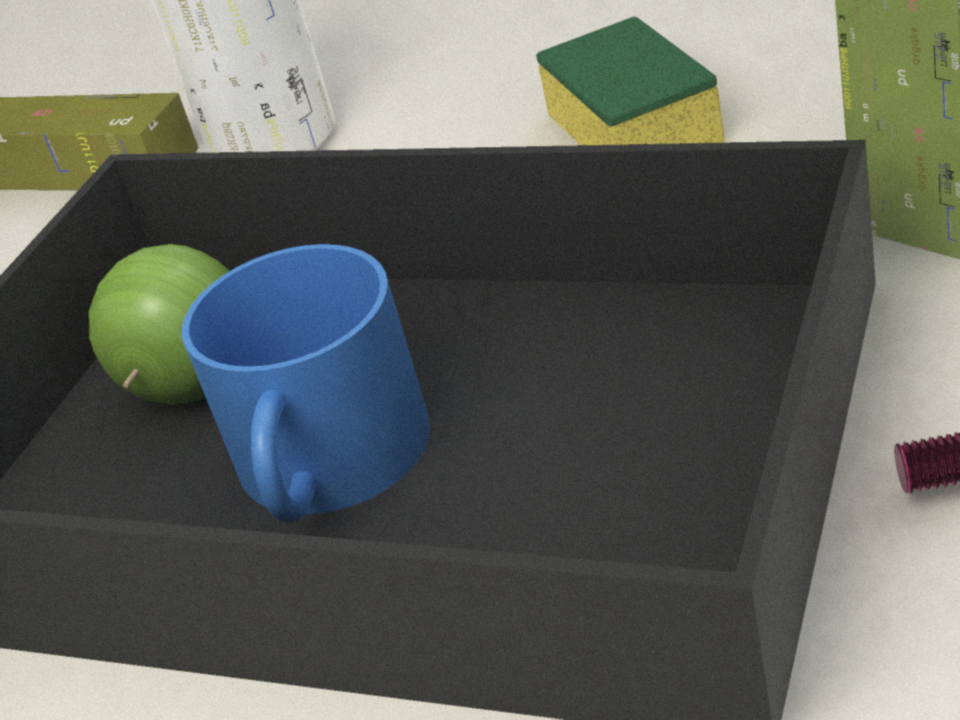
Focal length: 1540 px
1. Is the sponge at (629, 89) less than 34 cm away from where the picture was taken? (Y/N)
N
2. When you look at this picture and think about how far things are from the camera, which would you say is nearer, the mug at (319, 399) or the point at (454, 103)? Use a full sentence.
Between the mug at (319, 399) and the point at (454, 103), the one that comes first in depth is the mug at (319, 399).
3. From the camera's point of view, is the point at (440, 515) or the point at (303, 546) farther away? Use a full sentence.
Depth comparison of the point at (303, 546) and the point at (440, 515): the farther is the point at (440, 515).
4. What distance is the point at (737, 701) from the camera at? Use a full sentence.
In camera coordinates, the point at (737, 701) has a depth of 50.0 cm.
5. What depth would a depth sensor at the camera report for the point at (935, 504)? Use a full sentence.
From the lens, the point at (935, 504) is about 58.0 cm away.
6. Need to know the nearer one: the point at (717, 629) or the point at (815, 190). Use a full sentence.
Looking at the point at (717, 629) and the point at (815, 190), what sits nearer the lens is the point at (717, 629).
